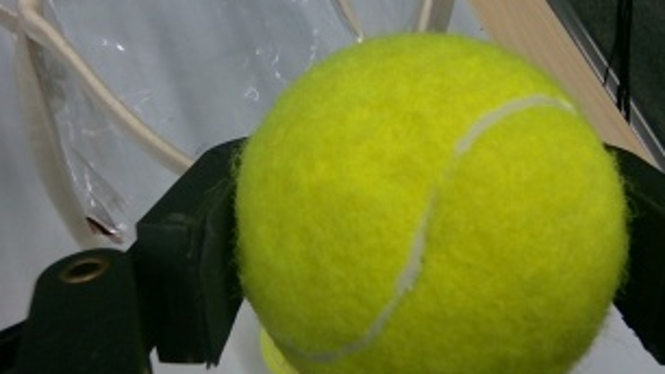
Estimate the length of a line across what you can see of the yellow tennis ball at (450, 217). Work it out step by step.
True size ≈ 6.0 cm
Opposite edges: (235, 217), (626, 217)
Size in pixels = 626 - 235 = 391 px
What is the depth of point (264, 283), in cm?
6.9
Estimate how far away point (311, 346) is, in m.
0.066
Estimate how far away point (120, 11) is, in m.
0.372
